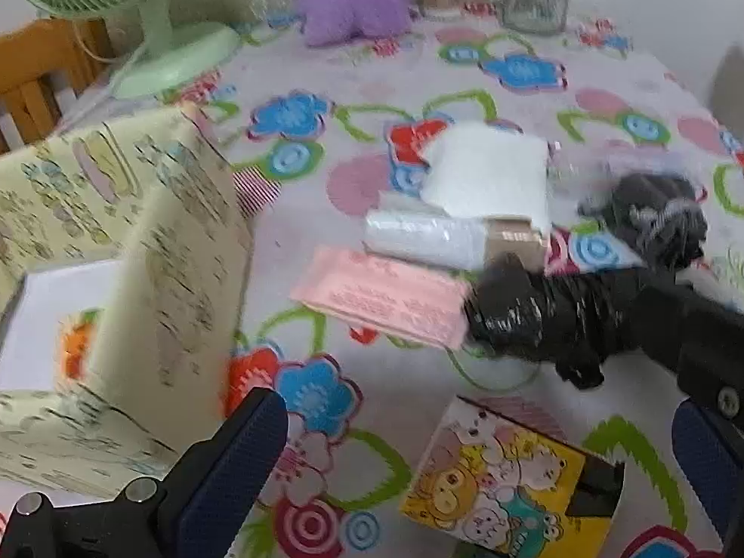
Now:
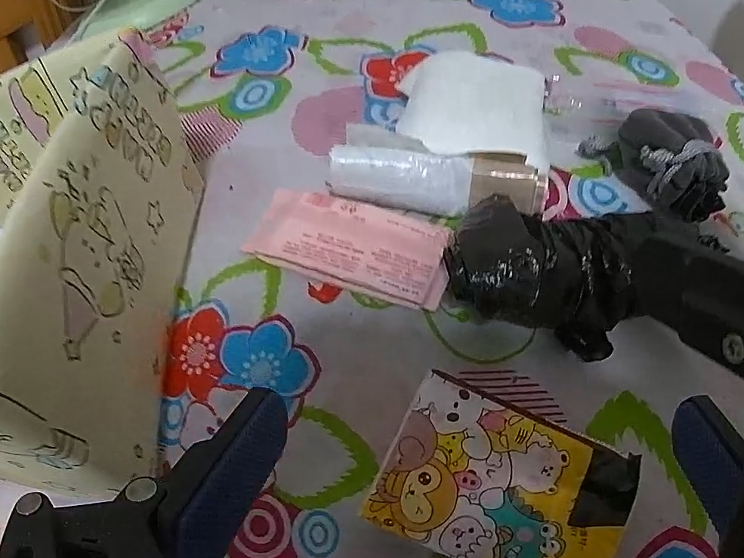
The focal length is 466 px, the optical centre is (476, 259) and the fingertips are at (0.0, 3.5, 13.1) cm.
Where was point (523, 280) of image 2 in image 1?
[529, 324]
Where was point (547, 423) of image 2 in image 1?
[549, 437]
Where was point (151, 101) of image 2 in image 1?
[213, 171]
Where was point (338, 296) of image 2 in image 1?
[376, 338]
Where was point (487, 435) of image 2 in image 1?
[500, 445]
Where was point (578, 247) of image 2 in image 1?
[573, 297]
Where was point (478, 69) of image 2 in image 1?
[489, 138]
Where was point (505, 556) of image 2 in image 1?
[516, 540]
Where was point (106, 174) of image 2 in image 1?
[185, 235]
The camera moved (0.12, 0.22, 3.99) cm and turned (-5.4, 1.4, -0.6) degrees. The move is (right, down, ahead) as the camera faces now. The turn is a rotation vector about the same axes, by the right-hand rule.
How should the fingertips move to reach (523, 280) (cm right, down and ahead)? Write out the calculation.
Same point in image 1: (529, 324)
Lens distortion: small
With the camera's turn undone = (529, 324) rotated by (5.4, -1.4, 0.6) degrees = (517, 280)
Disparity in x = 517 - 523 = -6 px, too small to triangulate
Depth ~ 15.4 cm
Right of the camera = (x - centre x) * depth / focal length = (523 - 476) * 15.4 / 466 = 1.6 cm
Down from the camera = (y - centre y) * depth / focal length = (280 - 259) * 15.4 / 466 = 0.7 cm
Offset = (right, down, depth) - fingertips = (1.6, 0.7, 15.4) - (0.0, 3.5, 13.1) = (1.6, -2.8, 2.3) cm
Is that point where the fingertips would close? no
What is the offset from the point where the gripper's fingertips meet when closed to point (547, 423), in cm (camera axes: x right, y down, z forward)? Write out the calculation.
Same point in image 1: (549, 437)
Lens distortion: too large to triangulate
Depth ~ 13.5 cm
Right of the camera ~ 2.2 cm
Down from the camera ~ 5.0 cm
Offset = (right, down, depth) - fingertips = (2.2, 5.0, 13.5) - (0.0, 3.5, 13.1) = (2.2, 1.5, 0.4) cm
Is that point where the fingertips would close? maybe
